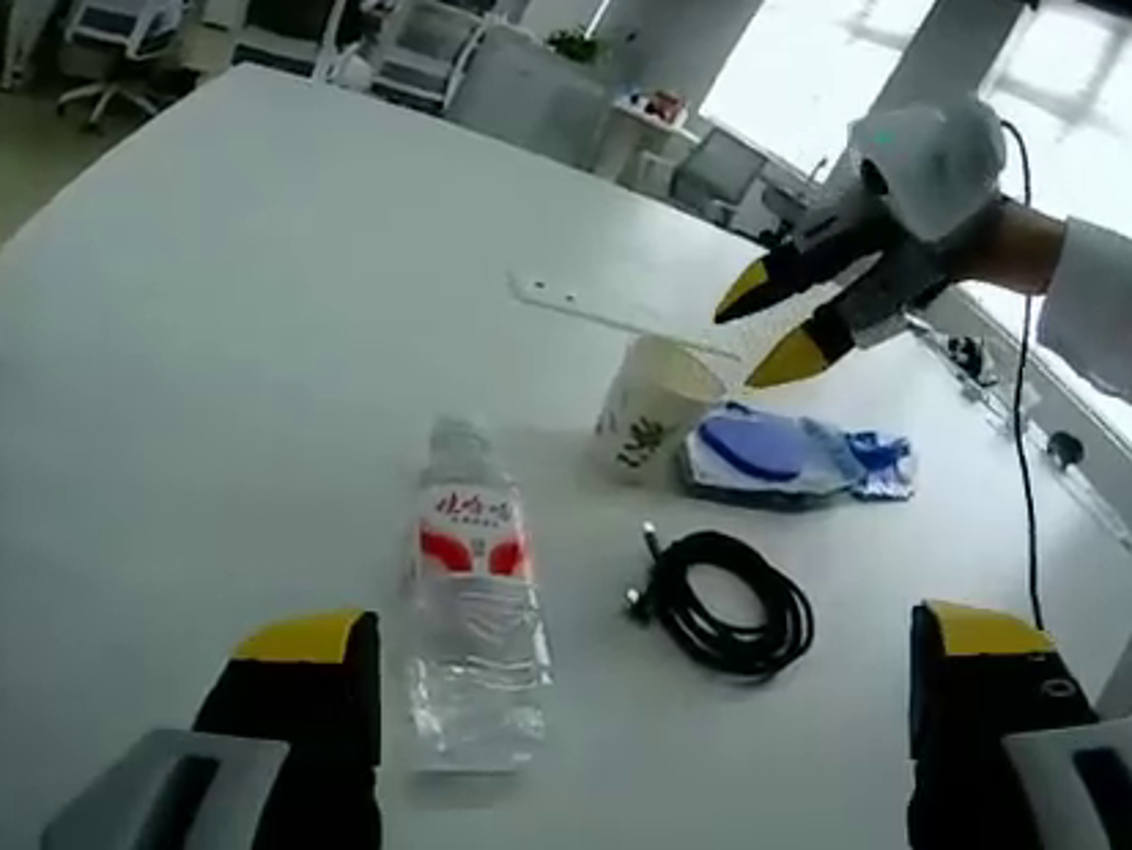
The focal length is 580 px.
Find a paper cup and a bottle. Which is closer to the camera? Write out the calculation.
Paper cup: at (661, 393), depth ~ 34.9 cm
Bottle: at (472, 621), depth ~ 19.3 cm
Depths: 19.3 < 34.9
Closer: bottle
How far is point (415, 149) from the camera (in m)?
0.739
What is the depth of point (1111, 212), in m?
1.887
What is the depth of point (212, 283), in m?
0.317
